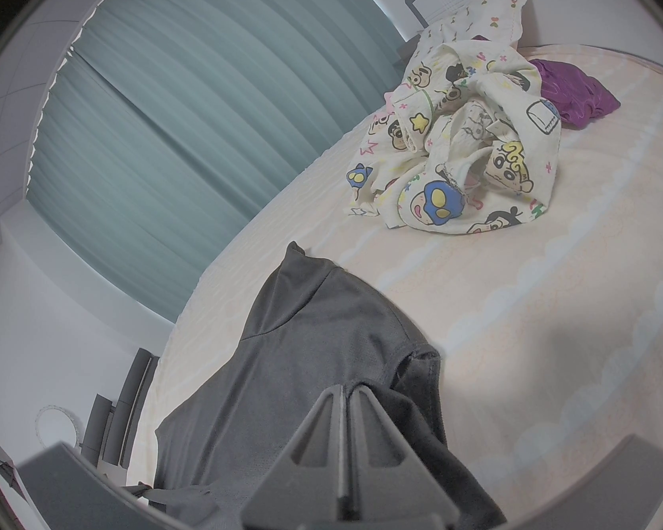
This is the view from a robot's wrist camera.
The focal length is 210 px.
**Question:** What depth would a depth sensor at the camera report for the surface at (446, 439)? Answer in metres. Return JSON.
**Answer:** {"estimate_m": 0.076}

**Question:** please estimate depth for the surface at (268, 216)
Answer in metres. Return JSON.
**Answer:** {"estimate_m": 0.843}

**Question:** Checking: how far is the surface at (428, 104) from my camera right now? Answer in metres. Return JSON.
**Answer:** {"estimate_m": 0.172}

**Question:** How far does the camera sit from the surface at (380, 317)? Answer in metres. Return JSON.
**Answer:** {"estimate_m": 0.147}

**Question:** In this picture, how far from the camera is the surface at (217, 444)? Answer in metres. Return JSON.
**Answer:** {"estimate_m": 0.175}

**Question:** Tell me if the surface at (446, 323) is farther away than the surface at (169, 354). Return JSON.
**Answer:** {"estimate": false}

